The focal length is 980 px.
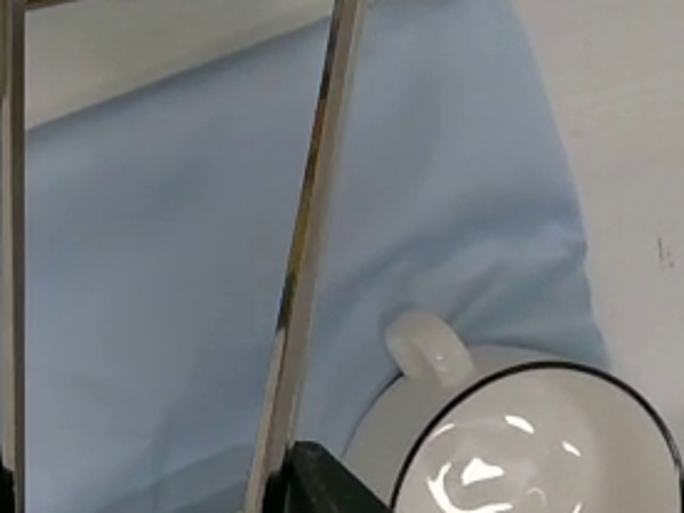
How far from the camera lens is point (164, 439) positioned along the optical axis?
0.313 m

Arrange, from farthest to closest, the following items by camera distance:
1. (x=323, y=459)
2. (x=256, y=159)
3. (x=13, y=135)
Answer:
(x=256, y=159), (x=13, y=135), (x=323, y=459)

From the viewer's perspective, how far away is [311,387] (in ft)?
1.084

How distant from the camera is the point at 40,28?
0.299 meters

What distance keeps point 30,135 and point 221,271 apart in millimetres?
74

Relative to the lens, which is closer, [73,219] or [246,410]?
[73,219]

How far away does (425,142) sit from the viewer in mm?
331

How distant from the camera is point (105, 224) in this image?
30.0cm

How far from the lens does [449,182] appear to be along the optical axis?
0.336m

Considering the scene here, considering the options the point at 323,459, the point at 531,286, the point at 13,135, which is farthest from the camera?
the point at 531,286

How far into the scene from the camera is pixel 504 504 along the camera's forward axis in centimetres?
35.1

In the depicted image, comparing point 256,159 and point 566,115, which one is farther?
point 566,115

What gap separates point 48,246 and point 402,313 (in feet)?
0.396

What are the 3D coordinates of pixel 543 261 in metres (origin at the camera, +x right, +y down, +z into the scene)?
(0.069, 0.003, 0.358)

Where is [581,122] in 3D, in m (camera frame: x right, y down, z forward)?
(0.084, -0.047, 0.374)

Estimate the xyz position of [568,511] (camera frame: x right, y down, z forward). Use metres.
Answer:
(0.079, 0.091, 0.355)

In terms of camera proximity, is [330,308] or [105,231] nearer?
[105,231]

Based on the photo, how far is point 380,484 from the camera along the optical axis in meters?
0.302

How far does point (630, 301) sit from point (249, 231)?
0.510ft

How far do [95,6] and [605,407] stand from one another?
0.209 metres

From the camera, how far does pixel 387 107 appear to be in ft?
1.072

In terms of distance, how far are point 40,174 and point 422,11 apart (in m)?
0.133

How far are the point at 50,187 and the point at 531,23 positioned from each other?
0.180 metres
